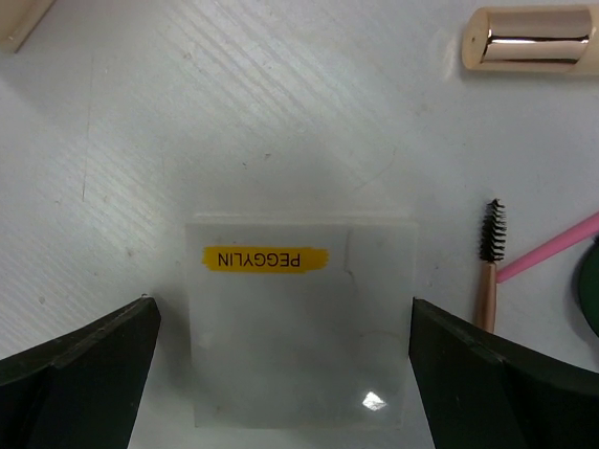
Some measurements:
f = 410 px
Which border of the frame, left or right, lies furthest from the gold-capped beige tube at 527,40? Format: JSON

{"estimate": "left"}

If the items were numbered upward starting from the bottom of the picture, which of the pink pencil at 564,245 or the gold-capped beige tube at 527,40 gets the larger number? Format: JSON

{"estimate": "the gold-capped beige tube"}

